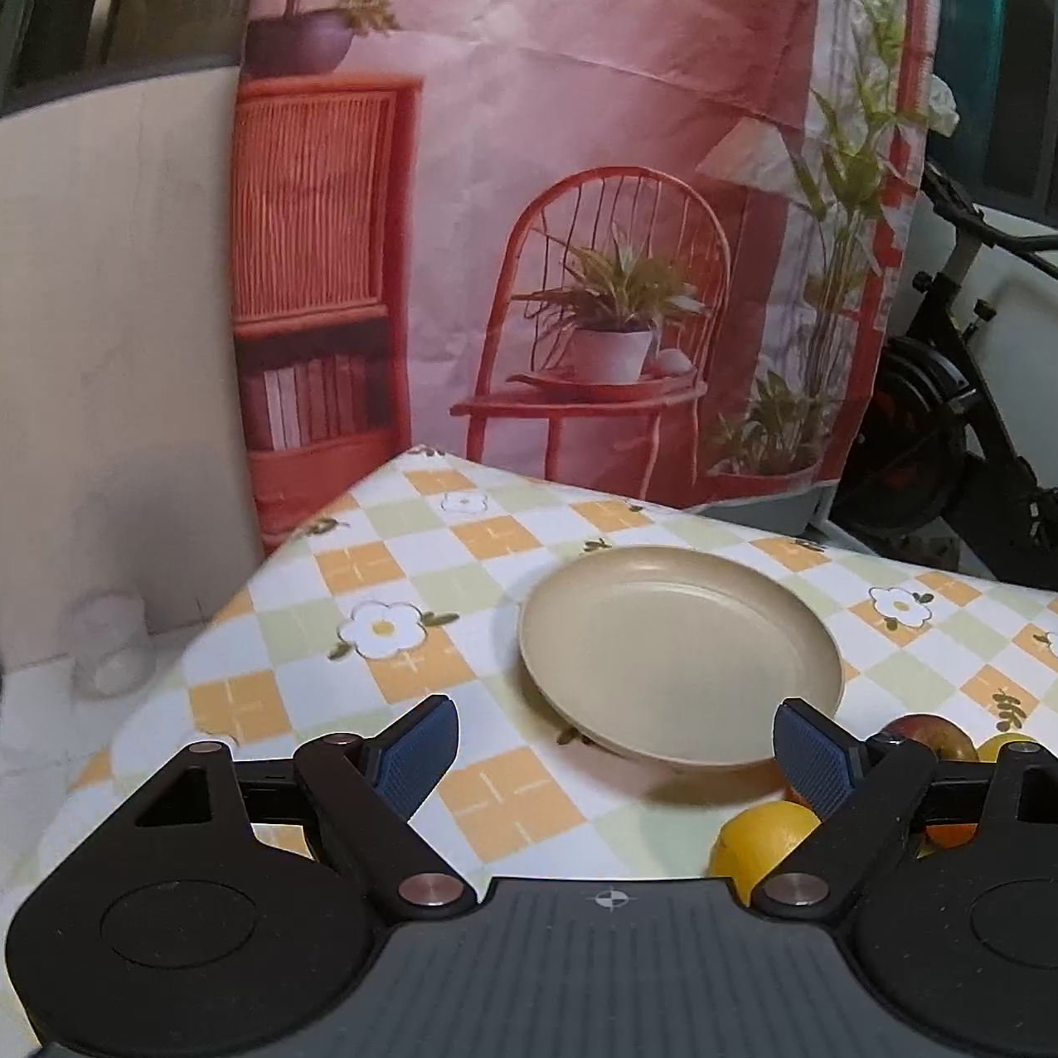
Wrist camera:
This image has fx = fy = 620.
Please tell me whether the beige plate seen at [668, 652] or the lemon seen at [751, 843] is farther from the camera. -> That would be the beige plate.
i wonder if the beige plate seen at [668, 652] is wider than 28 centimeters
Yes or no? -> no
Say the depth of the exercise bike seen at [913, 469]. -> Around 135.4 centimeters.
